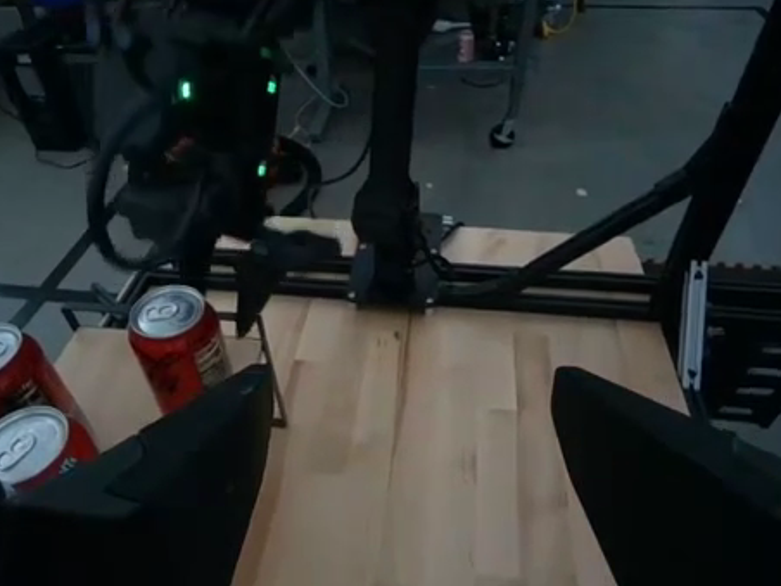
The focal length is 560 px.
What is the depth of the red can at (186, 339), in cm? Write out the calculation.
Physical span ≈ 6.3 cm
Opposite edges: (140, 361), (219, 324)
Apparent span = √((219 - 140)² + (361 - 324)²) = 87 px
Depth = focal length × physical span / apparent span = 560 × 6.3 / 87 = 40.6 cm
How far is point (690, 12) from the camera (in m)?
4.128
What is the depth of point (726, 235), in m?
2.261
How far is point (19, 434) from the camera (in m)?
0.334
